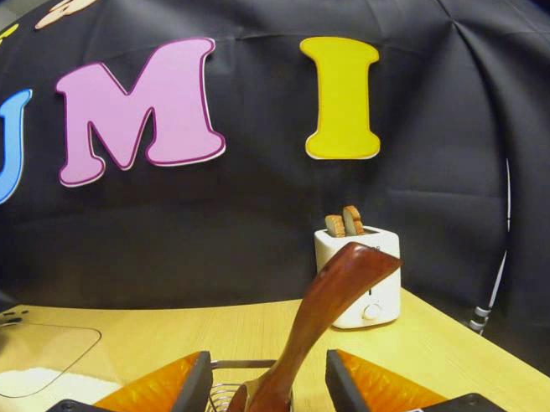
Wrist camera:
Q1. Estimate the distance between the camera and the pale woodgrain tabletop at (443, 349).
A. 269 mm
B. 166 mm
A1. A

Q2. depth of the point at (153, 55)
A. 973 mm
B. 445 mm
A2. B

Q3. At what distance from the camera does the point at (154, 234) appear?
A. 346 mm
B. 504 mm
C. 237 mm
D. 163 mm
A3. B

Q4. Can you tell how far the point at (255, 83) is from the camera?
A. 484 mm
B. 285 mm
A4. A

Q5. Which would the camera see as farther away: the point at (114, 190) or the point at (182, 363)?
A. the point at (114, 190)
B. the point at (182, 363)
A5. A

